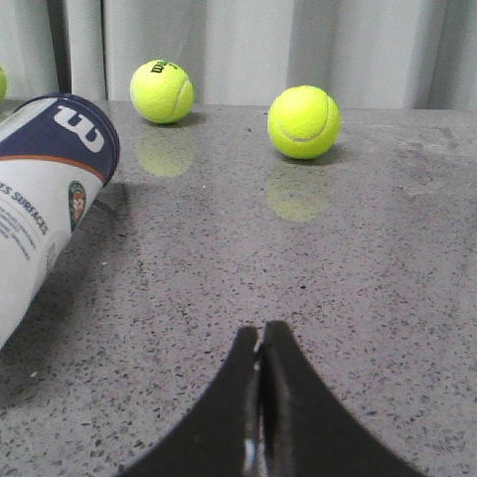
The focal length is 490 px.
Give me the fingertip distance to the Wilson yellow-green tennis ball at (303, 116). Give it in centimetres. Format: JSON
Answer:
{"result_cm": 33.4}
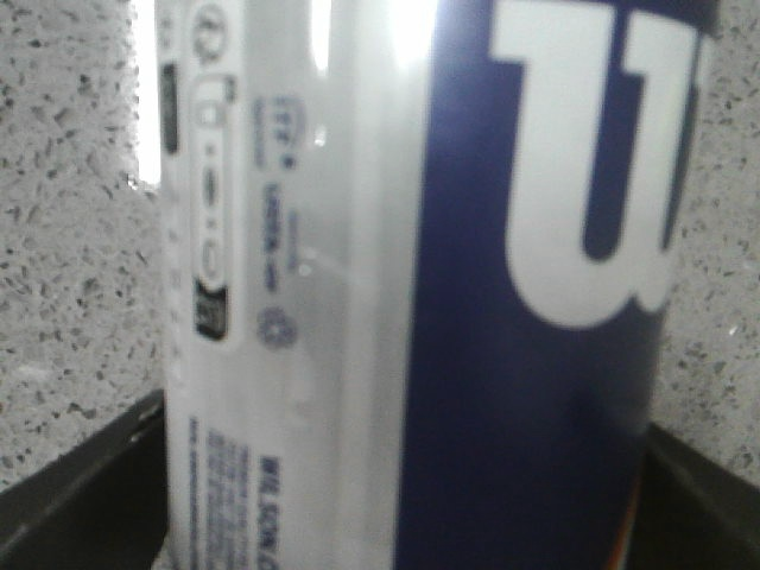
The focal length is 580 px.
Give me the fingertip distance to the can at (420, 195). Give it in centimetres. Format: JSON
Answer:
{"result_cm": 7.1}
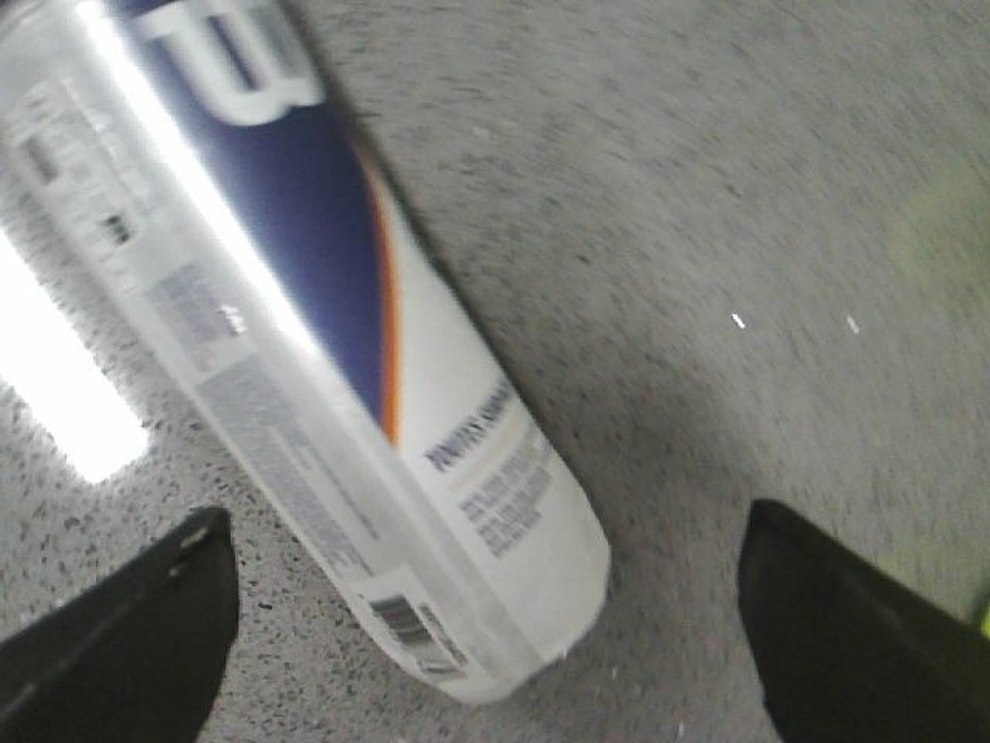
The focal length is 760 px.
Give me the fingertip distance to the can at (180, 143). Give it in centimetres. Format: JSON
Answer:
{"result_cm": 11.7}
